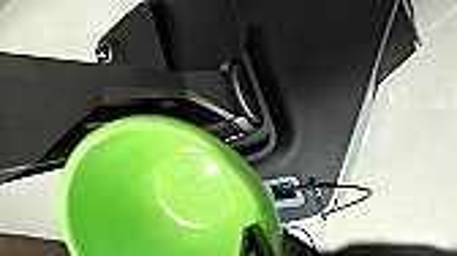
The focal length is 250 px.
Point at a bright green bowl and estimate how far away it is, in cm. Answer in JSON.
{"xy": [164, 194], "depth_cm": 17.5}
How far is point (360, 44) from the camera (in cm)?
35.9
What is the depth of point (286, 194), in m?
0.410
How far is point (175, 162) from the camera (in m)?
0.169
